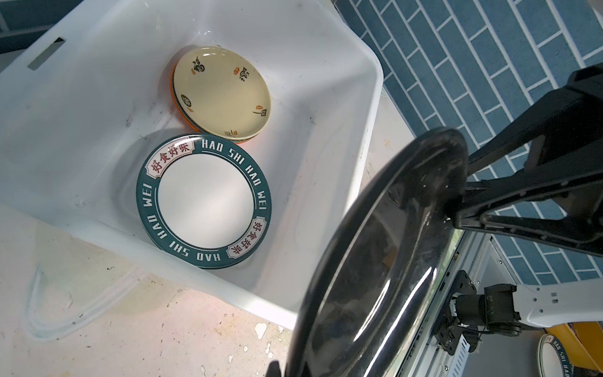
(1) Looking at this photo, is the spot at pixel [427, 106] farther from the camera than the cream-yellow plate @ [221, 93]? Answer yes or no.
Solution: Yes.
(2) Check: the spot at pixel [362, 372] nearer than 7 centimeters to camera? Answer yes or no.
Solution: No.
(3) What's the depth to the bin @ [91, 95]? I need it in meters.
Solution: 0.242 meters.
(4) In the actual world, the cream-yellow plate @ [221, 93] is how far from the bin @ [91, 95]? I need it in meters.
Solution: 0.197 meters.
